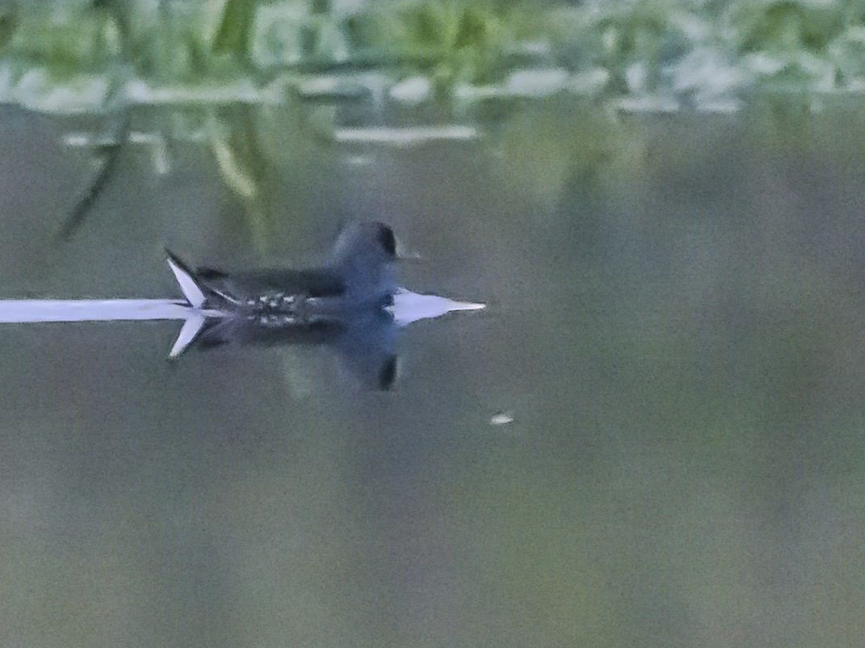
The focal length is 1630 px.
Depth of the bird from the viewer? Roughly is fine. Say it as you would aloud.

One hundred ninety centimetres.

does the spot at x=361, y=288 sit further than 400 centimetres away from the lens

No.

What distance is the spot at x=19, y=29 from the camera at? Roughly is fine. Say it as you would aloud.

One hundred ninety-six centimetres.

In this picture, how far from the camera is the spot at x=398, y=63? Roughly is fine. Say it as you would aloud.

One hundred ninety-eight centimetres.

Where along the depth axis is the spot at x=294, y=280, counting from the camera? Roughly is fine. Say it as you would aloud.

One hundred ninety centimetres.

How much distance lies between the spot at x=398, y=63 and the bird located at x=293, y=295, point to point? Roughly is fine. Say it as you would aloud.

Thirty-two centimetres.

